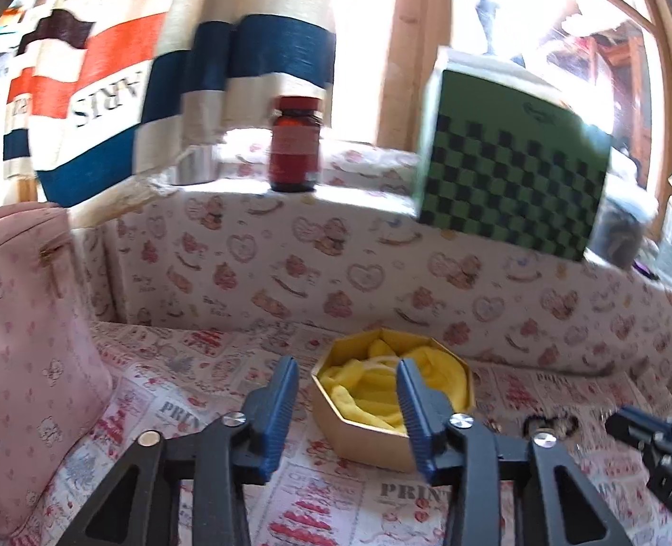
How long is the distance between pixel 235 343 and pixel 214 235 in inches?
4.86

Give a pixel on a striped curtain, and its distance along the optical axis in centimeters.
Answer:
(156, 91), 18.3 centimeters

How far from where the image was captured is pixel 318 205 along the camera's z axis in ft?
0.890

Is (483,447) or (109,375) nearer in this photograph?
(483,447)

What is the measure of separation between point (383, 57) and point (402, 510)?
507 mm

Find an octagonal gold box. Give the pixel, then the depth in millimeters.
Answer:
[374, 440], 159 millimeters

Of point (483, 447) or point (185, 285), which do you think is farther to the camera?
point (185, 285)

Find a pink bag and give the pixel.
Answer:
(23, 343)

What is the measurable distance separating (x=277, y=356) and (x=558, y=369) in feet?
1.135

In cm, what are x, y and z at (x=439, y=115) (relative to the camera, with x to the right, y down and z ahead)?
(7.8, -12.2, 19.1)

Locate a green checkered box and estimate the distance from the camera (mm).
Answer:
(512, 181), 198 mm

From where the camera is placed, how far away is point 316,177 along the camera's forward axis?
0.300m

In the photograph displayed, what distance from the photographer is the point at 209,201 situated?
29.0 cm

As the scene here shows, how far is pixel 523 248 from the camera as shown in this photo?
0.786 ft

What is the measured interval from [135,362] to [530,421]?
0.386 metres

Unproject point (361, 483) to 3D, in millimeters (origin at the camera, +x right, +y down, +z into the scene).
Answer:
(16, 139, 156)

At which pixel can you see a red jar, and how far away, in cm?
(295,145), 27.2 cm

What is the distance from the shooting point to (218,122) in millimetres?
220

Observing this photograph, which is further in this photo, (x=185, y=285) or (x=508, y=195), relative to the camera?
(x=185, y=285)

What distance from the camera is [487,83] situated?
0.555 feet

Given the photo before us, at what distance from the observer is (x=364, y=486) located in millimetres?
153

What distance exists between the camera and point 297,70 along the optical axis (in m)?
0.239

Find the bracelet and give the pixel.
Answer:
(550,424)
